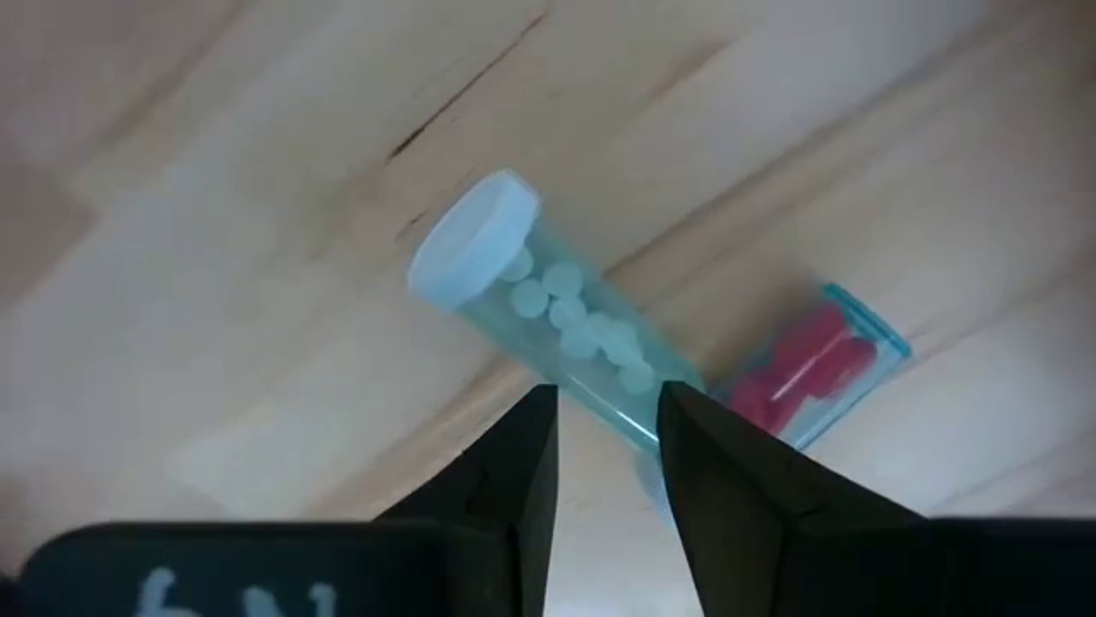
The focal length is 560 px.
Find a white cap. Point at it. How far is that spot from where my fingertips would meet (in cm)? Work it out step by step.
Where the fingertips would meet: pixel (610, 405), depth ≈ 10.9 cm
White cap: pixel (473, 242), depth ≈ 9.6 cm
Forward = object depth − fingertip depth = 9.6 − 10.9 = -1.3 cm
Right of the fingertips ≈ -2.5 cm
Down from the fingertips ≈ -3.0 cm
Straight-line distance = √(forward² + right² + down²) = √((-1.3)² + (-2.5)² + (-3.0)²) = 4.1 cm
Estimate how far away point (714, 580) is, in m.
0.074
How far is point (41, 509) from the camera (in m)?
0.132
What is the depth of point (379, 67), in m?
0.094
